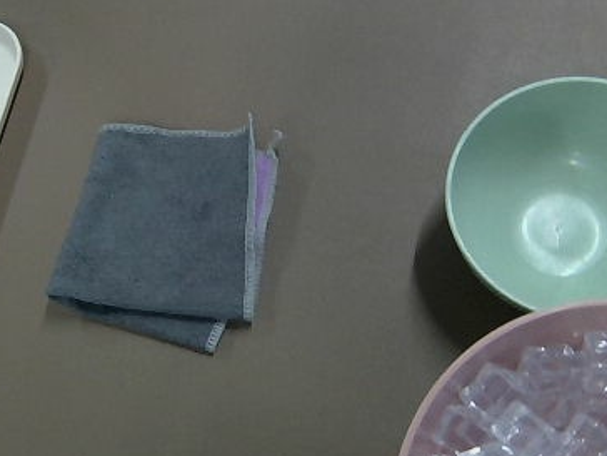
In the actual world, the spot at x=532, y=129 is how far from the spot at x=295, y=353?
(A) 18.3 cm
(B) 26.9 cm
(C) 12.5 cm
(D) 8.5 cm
(A)
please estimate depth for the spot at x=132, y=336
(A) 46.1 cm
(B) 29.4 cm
(A)
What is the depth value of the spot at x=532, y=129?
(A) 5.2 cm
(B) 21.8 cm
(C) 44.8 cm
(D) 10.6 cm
(C)
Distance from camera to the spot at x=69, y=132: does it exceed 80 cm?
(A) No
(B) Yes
(A)
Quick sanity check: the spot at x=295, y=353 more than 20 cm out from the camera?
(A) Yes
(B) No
(A)
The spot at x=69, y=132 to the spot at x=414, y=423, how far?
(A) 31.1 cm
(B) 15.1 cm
(A)
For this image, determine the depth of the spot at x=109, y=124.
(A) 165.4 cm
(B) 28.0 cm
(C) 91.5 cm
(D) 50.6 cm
(D)
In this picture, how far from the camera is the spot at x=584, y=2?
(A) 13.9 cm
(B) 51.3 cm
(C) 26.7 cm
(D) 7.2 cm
(B)
